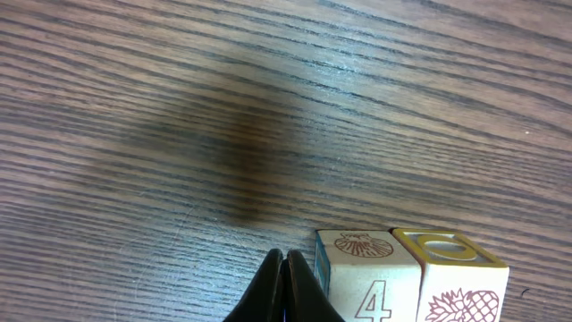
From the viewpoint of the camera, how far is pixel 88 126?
0.110 meters

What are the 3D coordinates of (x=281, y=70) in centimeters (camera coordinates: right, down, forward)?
(-0.1, -3.4, 11.0)

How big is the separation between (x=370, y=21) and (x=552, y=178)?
102mm

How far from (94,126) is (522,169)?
0.572ft

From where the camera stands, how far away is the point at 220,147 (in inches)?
4.48

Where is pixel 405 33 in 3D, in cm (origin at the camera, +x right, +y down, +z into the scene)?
(4.7, -4.8, 11.0)

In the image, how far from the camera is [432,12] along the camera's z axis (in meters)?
0.110

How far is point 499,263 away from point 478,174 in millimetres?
38

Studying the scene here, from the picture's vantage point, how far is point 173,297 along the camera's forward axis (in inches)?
4.83

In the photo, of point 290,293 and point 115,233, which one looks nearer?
point 290,293

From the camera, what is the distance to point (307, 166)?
117mm

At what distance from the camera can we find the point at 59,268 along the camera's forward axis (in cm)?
11.8

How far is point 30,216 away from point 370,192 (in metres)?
0.137

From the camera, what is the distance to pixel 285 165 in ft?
0.381

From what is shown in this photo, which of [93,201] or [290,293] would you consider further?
[93,201]

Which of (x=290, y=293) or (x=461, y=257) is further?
(x=461, y=257)

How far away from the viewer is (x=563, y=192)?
123 mm

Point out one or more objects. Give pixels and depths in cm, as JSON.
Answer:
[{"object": "yellow-bordered pineapple block", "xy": [460, 282], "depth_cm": 9.4}]
